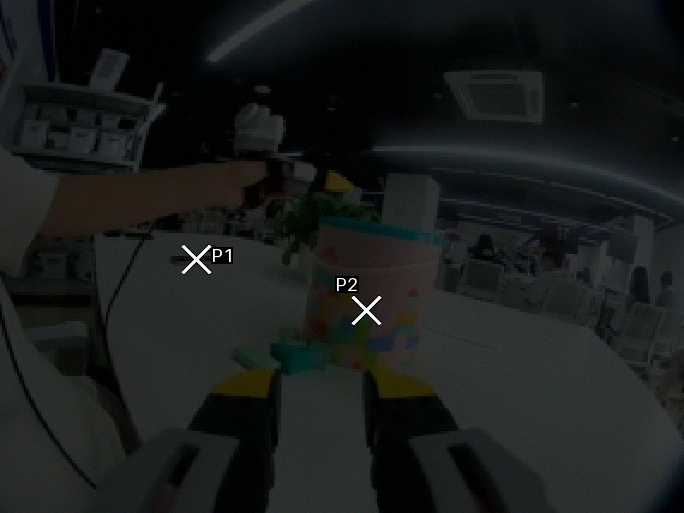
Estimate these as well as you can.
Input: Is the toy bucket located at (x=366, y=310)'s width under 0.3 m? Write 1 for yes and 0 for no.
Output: 1
